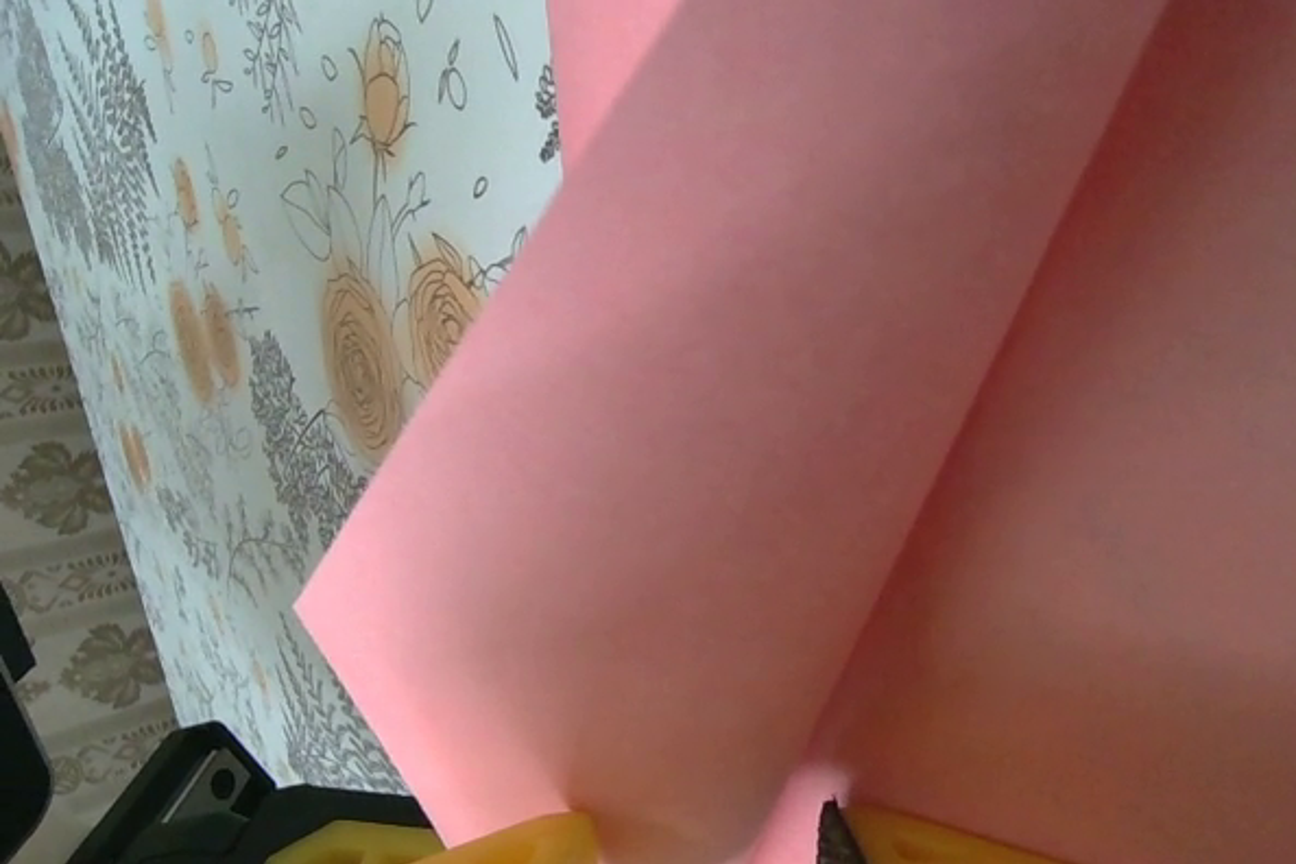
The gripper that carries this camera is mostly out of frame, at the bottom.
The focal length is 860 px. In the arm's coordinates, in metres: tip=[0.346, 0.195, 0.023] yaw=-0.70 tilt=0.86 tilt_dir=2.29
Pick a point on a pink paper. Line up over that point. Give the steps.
Pink paper: at (594, 598)
Spot straight below the gripper: (715, 847)
Gap right in the image: about -0.001 m
Gap up in the image: about 0.033 m
Image right, in the arm's axes = (cos(yaw), sin(yaw)) = (cos(-0.70), sin(-0.70)) = (0.765, -0.644)
Image up, in the arm's axes = (-sin(yaw), cos(yaw)) = (0.644, 0.765)
Move = gap right * image right + gap up * image up = -0.001 * (0.765, -0.644) + 0.033 * (0.644, 0.765) = (0.020, 0.026) m
New position = tip + move = (0.346, 0.195) + (0.020, 0.026) = (0.366, 0.221) m
Length of the move = sqrt(0.020^2 + 0.026^2) = 0.033 m
Lined up before the move (within 0.02 m)? 0.033 >= 0.02, so no
